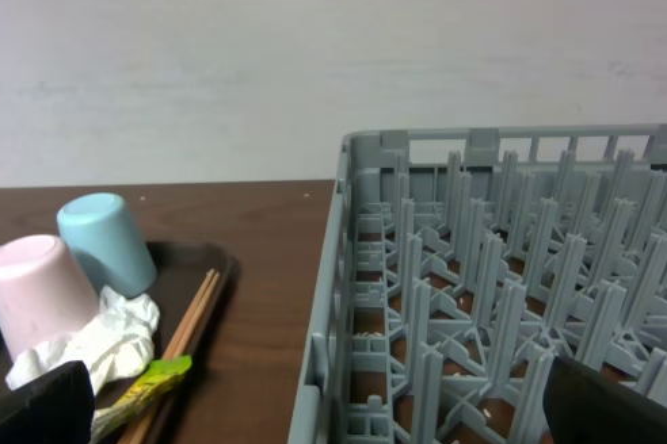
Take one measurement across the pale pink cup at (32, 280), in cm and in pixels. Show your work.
Physical size ≈ 7.8 cm
Opposite edges: (15, 241), (57, 334)
Size in the image = sqrt((57 - 15)^2 + (334 - 241)^2) = 102 px
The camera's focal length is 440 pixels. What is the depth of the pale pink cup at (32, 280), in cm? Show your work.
Distance = focal length * physical size / size in the image = 440 * 7.8 / 102 = 33.6 cm
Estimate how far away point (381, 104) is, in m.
0.562
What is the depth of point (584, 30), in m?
0.502
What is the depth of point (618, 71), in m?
0.521
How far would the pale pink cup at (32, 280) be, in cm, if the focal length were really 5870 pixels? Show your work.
Distance = focal length * physical size / size in the image = 5870 * 7.8 / 102 = 448.9 cm
